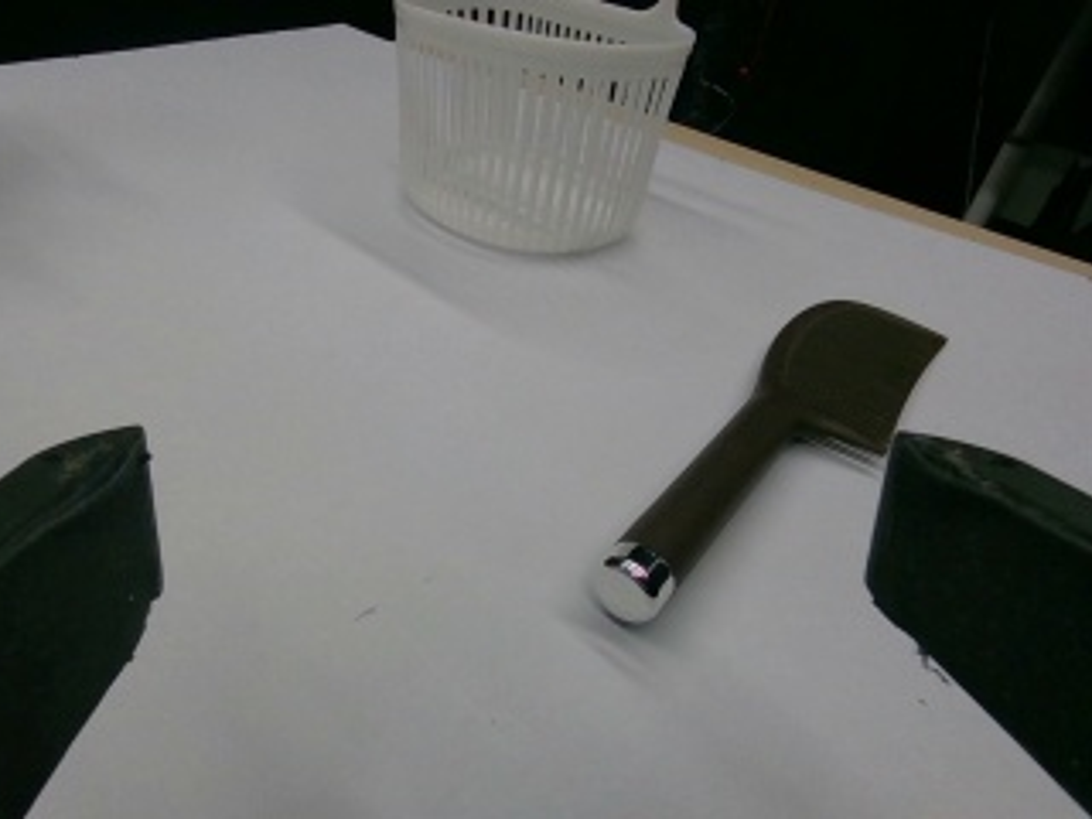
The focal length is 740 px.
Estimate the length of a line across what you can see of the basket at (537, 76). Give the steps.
Physical size ≈ 12.0 cm
Edges: (400, 126), (663, 126)
Size in the image = 663 − 400 = 263 px
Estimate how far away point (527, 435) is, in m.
0.247
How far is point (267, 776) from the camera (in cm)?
15.6
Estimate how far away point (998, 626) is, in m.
0.073
